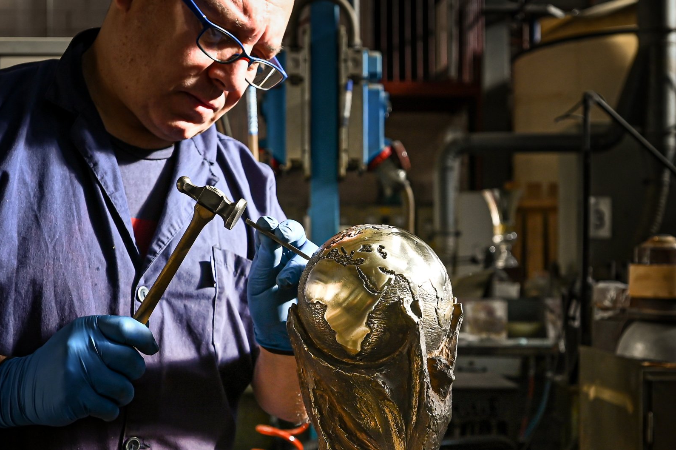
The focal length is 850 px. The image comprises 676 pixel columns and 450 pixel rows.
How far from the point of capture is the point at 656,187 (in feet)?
17.4

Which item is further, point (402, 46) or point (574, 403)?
point (402, 46)

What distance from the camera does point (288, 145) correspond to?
9.45 feet

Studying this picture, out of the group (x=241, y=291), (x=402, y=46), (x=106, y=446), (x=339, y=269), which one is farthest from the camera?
(x=402, y=46)

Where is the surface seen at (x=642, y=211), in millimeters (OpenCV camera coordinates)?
(2027, -83, 5697)

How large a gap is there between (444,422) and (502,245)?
13.5 feet

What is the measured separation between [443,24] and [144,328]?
24.4 ft

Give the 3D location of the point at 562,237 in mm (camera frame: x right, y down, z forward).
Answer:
(1657, 95, 6294)

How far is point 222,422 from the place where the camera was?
50.6 inches

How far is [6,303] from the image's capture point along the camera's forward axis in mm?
1144

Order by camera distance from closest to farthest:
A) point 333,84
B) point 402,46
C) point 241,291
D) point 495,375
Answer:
point 241,291 < point 333,84 < point 495,375 < point 402,46

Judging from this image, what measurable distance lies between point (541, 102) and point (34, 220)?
20.8 ft

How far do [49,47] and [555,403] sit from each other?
2.40 meters

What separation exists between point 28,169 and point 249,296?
1.27ft

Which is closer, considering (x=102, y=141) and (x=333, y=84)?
(x=102, y=141)

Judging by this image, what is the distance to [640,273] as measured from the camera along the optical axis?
6.97 ft

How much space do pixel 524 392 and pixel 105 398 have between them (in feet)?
9.08

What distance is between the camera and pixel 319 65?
2838mm

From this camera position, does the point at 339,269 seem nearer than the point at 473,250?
Yes

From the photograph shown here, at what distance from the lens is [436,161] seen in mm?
5800

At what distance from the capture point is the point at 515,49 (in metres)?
8.50

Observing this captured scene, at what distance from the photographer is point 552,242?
23.7 feet

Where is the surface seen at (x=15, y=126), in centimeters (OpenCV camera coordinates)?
(-46, -14, 123)
